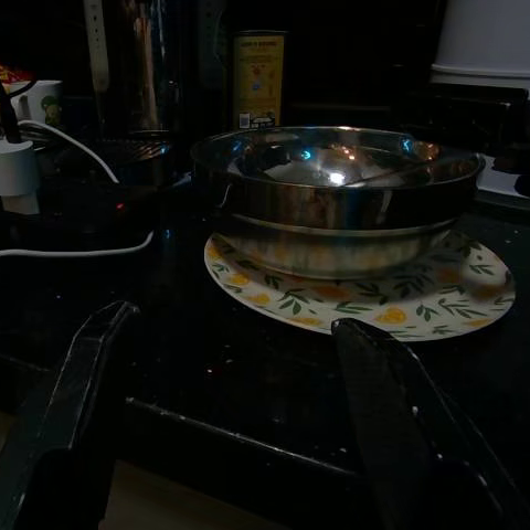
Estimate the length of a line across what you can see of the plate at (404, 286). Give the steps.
Physical size ≈ 16.7 cm
Edge pixels: (223, 288), (514, 285)
Size in pixels = sqrt((514 - 223)^2 + (288 - 285)^2) = 291 px
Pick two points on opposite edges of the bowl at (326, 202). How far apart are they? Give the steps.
Physical size ≈ 14.0 cm
Edge pixels: (209, 202), (470, 202)
Size in pixels = 470 - 209 = 261 px
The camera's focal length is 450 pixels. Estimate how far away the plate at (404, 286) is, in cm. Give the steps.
Distance from the camera = focal length * physical size / size in pixels = 450 * 16.7 / 291 = 25.8 cm
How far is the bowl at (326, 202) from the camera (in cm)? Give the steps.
Distance from the camera = focal length * physical size / size in pixels = 450 * 14.0 / 261 = 24.1 cm
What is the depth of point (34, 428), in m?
0.068
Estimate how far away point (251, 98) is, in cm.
57.3
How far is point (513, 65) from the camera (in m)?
0.371
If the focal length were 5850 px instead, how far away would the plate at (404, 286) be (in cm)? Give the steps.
Distance from the camera = focal length * physical size / size in pixels = 5850 * 16.7 / 291 = 335.7 cm
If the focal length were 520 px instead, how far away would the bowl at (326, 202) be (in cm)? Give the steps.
Distance from the camera = focal length * physical size / size in pixels = 520 * 14.0 / 261 = 27.9 cm
